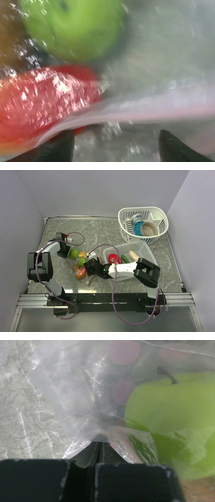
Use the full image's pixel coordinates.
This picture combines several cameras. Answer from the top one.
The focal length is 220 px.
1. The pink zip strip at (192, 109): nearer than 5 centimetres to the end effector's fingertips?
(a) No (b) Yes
(a) No
